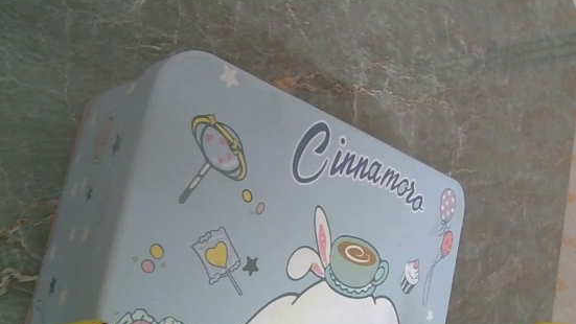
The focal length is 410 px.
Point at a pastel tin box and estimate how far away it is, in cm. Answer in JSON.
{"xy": [262, 253], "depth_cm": 12.9}
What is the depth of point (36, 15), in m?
0.147
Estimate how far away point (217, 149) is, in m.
0.115
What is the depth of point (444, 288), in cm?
21.0
